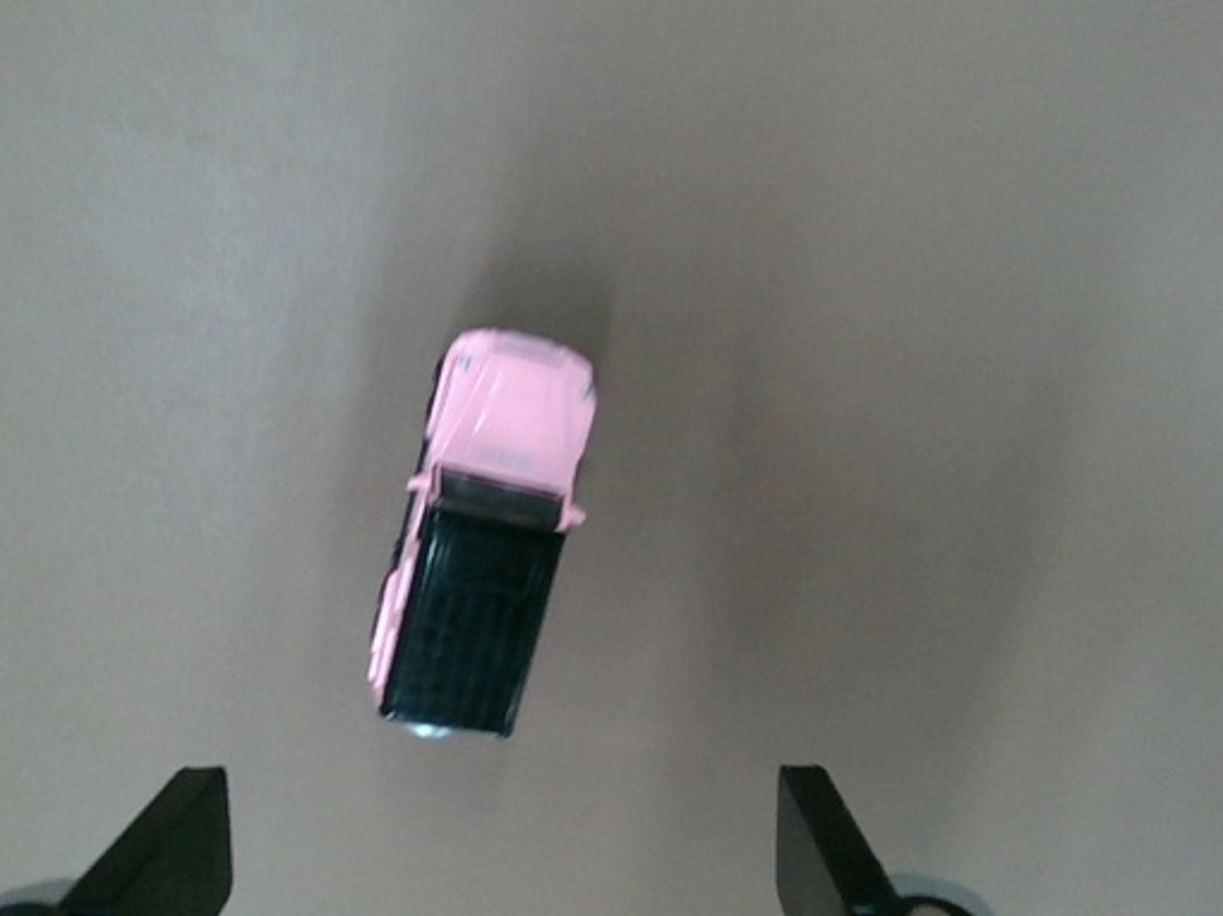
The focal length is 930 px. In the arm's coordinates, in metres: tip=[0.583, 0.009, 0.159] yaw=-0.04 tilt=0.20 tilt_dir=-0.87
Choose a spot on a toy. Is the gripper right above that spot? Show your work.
Toy: pixel (490, 521)
Spot straight below the gripper: (474, 552)
Error right in the image ≈ 0.005 m
Error up in the image ≈ 0.009 m
Image right, in the arm's axes = (cos(yaw), sin(yaw)) = (cos(-0.04), sin(-0.04)) = (0.999, -0.040)
Image up, in the arm's axes = (-sin(yaw), cos(yaw)) = (0.040, 0.999)
Move = error right × image right + error up × image up = 0.005 × (0.999, -0.040) + 0.009 × (0.040, 0.999) = (0.005, 0.009) m
New position = tip + move = (0.583, 0.009) + (0.005, 0.009) = (0.588, 0.018) m
Distance to move = √(0.005² + 0.009²) = 0.010 m
Lined up (within 0.02 m)? 0.010 < 0.02, so yes
